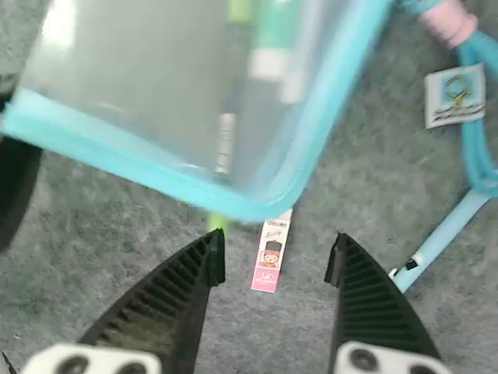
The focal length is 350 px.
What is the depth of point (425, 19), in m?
0.190
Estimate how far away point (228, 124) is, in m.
0.213
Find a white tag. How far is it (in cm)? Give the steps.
Pixel: (455, 91)
Endpoints: (426, 101), (485, 90)
Size in pixels = √((485 - 426)² + (101 - 90)²) = 60 px
Real size ≈ 3.3 cm
Distance = focal length · real size / size in pixels = 350 · 3.3 / 60 = 19.2 cm
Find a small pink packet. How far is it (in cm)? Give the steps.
Pixel: (272, 241)
Endpoints: (258, 246), (283, 252)
Size in pixels = √((283 - 258)² + (252 - 246)²) = 26 px
Real size ≈ 1.6 cm
Distance = focal length · real size / size in pixels = 350 · 1.6 / 26 = 21.5 cm
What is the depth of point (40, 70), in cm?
20.4
